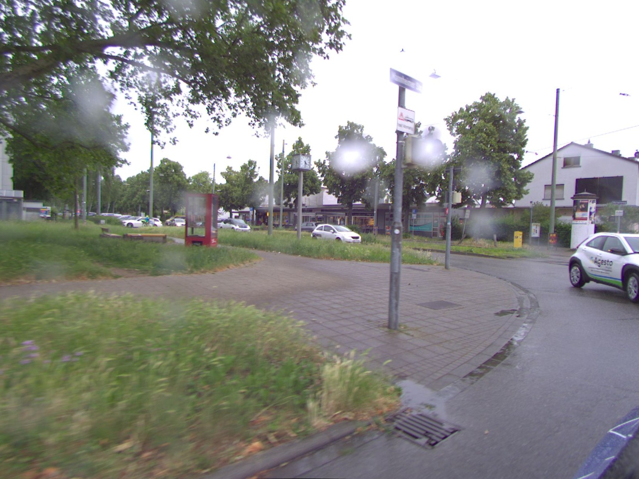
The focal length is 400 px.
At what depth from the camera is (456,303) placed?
8.19 m

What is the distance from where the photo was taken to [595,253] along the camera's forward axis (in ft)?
35.3

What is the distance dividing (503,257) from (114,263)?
17.3 m

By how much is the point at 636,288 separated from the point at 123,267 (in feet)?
39.2

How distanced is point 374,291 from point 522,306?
9.68ft

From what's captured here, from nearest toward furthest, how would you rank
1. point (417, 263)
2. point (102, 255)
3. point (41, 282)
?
point (41, 282) → point (102, 255) → point (417, 263)

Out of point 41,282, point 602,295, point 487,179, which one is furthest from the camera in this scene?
point 487,179

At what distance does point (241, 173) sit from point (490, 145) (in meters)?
42.0

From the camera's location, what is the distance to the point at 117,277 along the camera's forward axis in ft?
27.7

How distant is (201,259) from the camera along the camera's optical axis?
11.2 meters

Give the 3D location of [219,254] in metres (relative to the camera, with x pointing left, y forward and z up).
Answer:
(2.94, 11.47, -0.41)

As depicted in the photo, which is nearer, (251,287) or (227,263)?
(251,287)

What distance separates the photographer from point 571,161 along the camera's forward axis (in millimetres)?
41763

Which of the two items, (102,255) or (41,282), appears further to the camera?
(102,255)

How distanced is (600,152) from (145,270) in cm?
4069

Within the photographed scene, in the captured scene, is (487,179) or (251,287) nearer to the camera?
(251,287)

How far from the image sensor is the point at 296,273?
34.9ft

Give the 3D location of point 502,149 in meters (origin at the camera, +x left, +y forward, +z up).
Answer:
(-15.01, 33.18, 7.17)

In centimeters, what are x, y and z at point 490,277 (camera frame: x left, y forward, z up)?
(-536, 1275, -114)

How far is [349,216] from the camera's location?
159 ft

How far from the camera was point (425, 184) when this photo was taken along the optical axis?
138 ft

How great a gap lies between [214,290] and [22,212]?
40.2 m

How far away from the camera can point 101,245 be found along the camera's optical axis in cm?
1223
